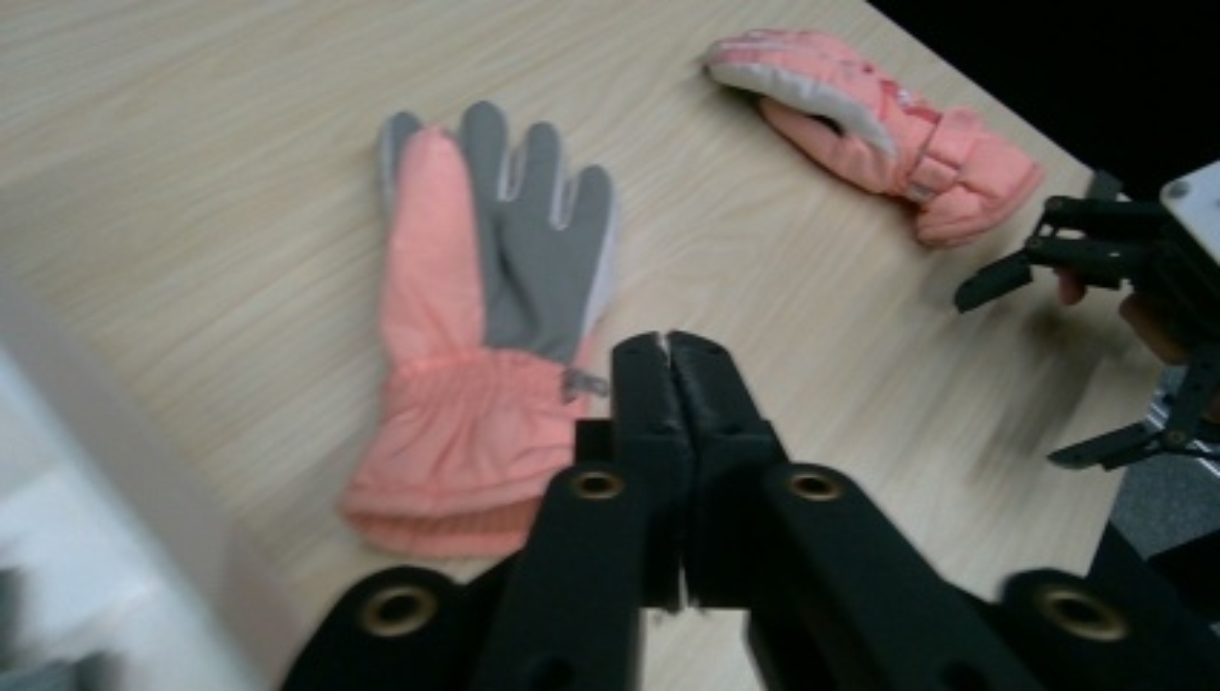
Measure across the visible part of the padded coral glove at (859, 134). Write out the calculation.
Physical size ≈ 7.0 cm
Edges: (832, 170), (899, 83)
Size in pixels = √((899 - 832)² + (170 - 83)²) = 110 px
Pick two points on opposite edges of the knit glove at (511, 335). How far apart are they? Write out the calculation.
Physical size ≈ 8.4 cm
Edges: (380, 321), (589, 344)
Size in pixels = √((589 - 380)² + (344 - 321)²) = 210 px
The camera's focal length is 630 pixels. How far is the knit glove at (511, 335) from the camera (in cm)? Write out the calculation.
Depth = focal length × physical size / size in pixels = 630 × 8.4 / 210 = 25.2 cm
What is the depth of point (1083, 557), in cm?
30.9
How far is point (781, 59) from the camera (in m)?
0.368
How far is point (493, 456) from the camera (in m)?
0.213
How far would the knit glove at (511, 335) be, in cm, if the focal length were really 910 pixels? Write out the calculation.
Depth = focal length × physical size / size in pixels = 910 × 8.4 / 210 = 36.4 cm
